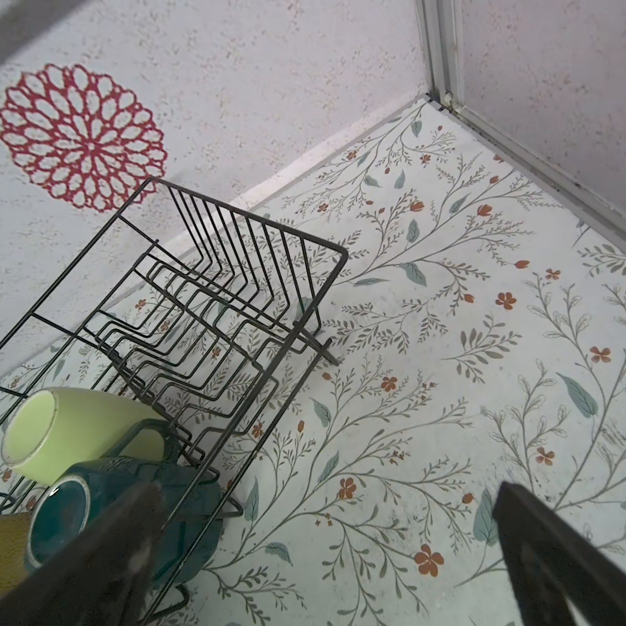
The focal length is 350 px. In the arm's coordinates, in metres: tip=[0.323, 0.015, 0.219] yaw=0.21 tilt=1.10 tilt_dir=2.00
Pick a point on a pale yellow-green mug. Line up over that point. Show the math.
Pale yellow-green mug: pixel (68, 422)
Where the gripper would land: (440, 535)
Error right in the image ~ -0.254 m
Error up in the image ~ 0.073 m
Image right, in the arm's axes = (cos(yaw), sin(yaw)) = (cos(0.21), sin(0.21)) = (0.978, 0.208)
Image up, in the arm's axes = (-sin(yaw), cos(yaw)) = (-0.208, 0.978)
Move = error right * image right + error up * image up = -0.254 * (0.978, 0.208) + 0.073 * (-0.208, 0.978) = (-0.264, 0.019) m
Target = tip + move = (0.323, 0.015) + (-0.264, 0.019) = (0.059, 0.034) m
Length of the move = sqrt((-0.264)**2 + 0.019**2) = 0.265 m
Lined up before moving (within 0.02 m)? 0.265 >= 0.02, so no
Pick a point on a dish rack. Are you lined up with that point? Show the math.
Dish rack: pixel (193, 353)
Where the gripper would land: (440, 535)
Error right in the image ~ -0.264 m
Error up in the image ~ 0.186 m
Image right, in the arm's axes = (cos(yaw), sin(yaw)) = (cos(0.21), sin(0.21)) = (0.978, 0.208)
Image up, in the arm's axes = (-sin(yaw), cos(yaw)) = (-0.208, 0.978)
Move = error right * image right + error up * image up = -0.264 * (0.978, 0.208) + 0.186 * (-0.208, 0.978) = (-0.297, 0.127) m
Target = tip + move = (0.323, 0.015) + (-0.297, 0.127) = (0.026, 0.142) m
Length of the move = sqrt((-0.297)**2 + 0.127**2) = 0.323 m
Lined up (within 0.02 m)? 0.323 >= 0.02, so no
